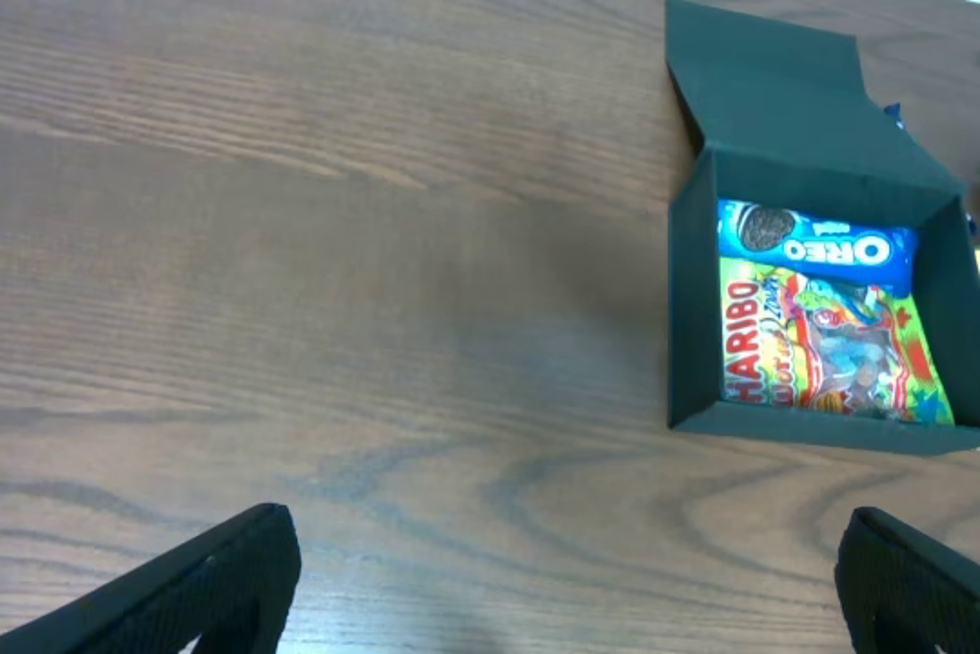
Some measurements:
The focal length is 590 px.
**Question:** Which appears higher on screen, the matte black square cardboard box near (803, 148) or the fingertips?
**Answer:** The matte black square cardboard box near (803, 148).

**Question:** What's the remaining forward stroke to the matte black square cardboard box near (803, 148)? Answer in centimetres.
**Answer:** 36.5cm.

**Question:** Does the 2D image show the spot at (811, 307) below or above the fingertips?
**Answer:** Above.

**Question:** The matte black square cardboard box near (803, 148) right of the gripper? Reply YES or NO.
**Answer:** YES.

